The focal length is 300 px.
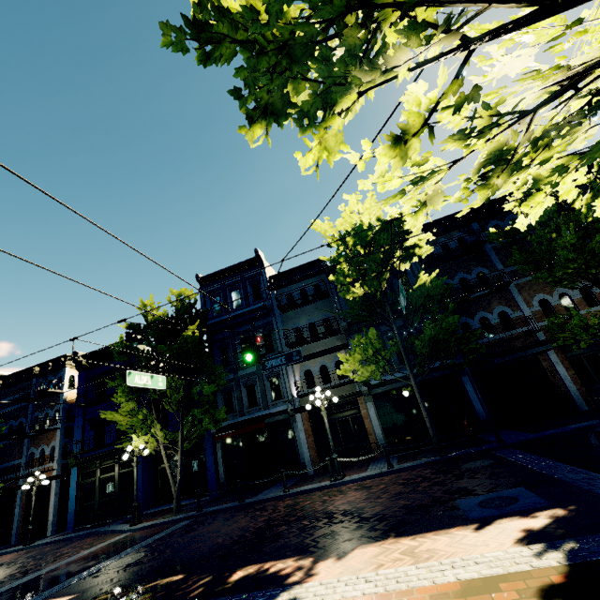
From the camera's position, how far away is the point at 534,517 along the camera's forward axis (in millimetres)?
4719

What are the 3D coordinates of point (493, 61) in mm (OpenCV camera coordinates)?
(1405, -1732, 2178)

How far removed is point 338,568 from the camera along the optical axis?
4715mm

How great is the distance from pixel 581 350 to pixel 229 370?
62.8 feet

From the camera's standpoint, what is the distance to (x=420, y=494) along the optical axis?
24.9ft

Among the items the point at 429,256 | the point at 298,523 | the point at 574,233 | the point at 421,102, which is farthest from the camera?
the point at 429,256

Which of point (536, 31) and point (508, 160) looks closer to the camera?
point (536, 31)

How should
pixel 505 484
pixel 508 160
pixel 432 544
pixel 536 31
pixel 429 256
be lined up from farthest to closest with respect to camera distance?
pixel 429 256 → pixel 505 484 → pixel 432 544 → pixel 508 160 → pixel 536 31

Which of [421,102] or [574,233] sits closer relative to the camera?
[421,102]

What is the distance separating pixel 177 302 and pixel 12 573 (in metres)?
12.1

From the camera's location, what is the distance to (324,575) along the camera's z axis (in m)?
4.62

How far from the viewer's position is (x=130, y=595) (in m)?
5.82

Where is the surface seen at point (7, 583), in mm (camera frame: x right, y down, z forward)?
(-9225, 8958, 9477)

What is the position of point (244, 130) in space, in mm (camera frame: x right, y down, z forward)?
(-386, -1172, 2078)

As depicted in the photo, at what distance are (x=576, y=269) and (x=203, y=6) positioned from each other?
1488 cm

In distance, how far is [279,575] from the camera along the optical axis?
5.03 metres

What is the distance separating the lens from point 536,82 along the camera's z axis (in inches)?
79.9

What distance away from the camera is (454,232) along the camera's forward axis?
725 inches

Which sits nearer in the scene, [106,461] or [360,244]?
[360,244]

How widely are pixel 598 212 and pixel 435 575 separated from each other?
453cm

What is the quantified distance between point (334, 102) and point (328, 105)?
0.19 metres

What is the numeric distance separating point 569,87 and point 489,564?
507 cm

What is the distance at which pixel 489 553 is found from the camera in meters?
4.00
